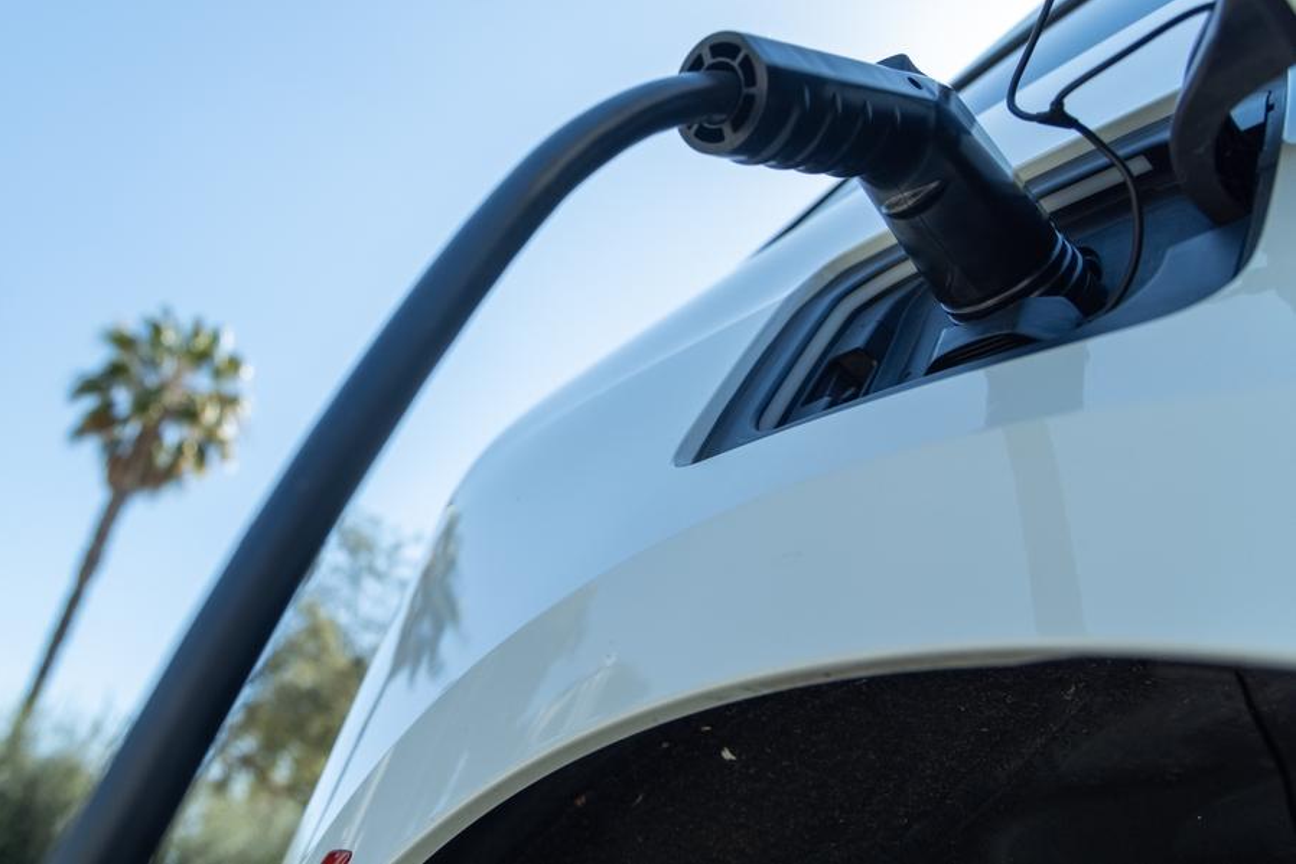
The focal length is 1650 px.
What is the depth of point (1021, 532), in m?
0.571
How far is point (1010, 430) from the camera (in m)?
0.596
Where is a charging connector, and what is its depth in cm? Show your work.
Location: (898, 169)
Endpoints: (705, 41), (1103, 300)
Size in pixels = sqrt((1103 - 705)^2 + (300 - 41)^2) = 475 px
Actual size ≈ 20.7 cm
Distance from the camera = focal length * actual size / size in pixels = 1650 * 20.7 / 475 = 71.9 cm
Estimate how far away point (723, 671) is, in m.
0.625
